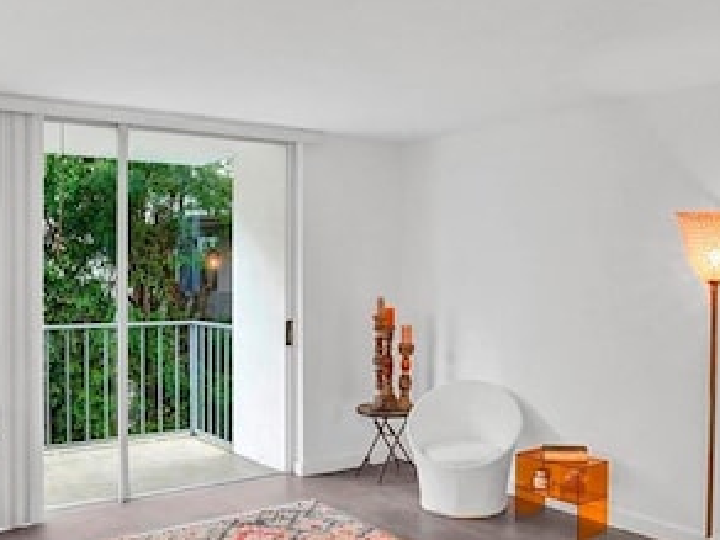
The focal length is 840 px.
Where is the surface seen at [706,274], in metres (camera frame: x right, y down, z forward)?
(1.66, 0.03, 3.96)

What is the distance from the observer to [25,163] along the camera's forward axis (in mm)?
4939

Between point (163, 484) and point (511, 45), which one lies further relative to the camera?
point (163, 484)

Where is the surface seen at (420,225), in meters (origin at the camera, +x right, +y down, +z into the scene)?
(0.46, -0.33, 6.28)

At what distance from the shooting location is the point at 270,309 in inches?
246

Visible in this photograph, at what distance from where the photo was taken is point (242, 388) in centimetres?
657

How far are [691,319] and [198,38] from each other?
9.28 feet

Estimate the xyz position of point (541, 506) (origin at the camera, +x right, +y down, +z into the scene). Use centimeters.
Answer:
(111, 145, 506)

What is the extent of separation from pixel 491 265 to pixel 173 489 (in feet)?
8.52

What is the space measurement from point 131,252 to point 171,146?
79cm

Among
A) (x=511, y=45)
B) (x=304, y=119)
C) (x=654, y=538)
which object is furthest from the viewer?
(x=304, y=119)

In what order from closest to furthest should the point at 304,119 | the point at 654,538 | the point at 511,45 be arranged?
the point at 511,45, the point at 654,538, the point at 304,119

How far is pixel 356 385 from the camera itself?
6.28m

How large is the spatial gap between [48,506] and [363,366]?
2338 mm

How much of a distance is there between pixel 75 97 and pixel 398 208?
251cm

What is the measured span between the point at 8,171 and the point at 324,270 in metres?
2.20

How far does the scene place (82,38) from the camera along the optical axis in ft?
12.1

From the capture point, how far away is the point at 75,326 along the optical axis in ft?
20.8

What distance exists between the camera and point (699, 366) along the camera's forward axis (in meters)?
4.33

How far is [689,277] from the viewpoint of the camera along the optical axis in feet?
14.4

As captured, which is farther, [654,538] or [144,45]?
[654,538]

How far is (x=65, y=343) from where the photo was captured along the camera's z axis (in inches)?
255

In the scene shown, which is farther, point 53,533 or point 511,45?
point 53,533
